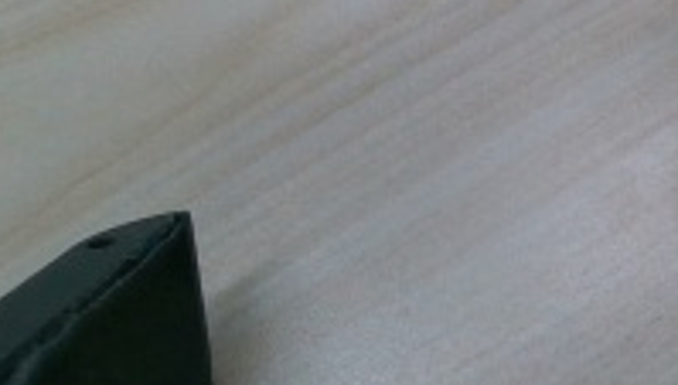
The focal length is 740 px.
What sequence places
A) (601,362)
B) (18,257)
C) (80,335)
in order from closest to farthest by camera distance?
(80,335)
(601,362)
(18,257)

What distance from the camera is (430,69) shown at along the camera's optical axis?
0.403ft

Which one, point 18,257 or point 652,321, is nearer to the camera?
point 652,321

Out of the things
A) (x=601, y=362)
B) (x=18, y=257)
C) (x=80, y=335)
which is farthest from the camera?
(x=18, y=257)

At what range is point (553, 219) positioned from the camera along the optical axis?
0.355ft

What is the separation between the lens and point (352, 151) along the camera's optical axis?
119 mm

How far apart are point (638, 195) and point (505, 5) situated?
0.041 metres

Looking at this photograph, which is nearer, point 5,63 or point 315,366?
point 315,366

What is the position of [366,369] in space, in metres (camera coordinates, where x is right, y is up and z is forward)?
(0.004, -0.025, 0.105)

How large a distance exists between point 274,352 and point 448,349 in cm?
2.5

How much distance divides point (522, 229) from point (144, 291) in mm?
55

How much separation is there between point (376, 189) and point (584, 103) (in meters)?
0.036

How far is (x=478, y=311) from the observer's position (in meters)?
0.105

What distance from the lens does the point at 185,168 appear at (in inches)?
4.84

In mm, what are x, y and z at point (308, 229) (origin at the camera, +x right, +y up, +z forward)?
(-4, -6, 115)

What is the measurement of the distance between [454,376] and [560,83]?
5.0 centimetres

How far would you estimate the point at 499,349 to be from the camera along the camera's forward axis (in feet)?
0.335

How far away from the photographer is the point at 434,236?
0.111 metres

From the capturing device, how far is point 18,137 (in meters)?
0.131

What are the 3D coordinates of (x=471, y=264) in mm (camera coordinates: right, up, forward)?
(20, -11, 108)

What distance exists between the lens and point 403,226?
0.368 ft

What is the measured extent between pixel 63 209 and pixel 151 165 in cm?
1.4
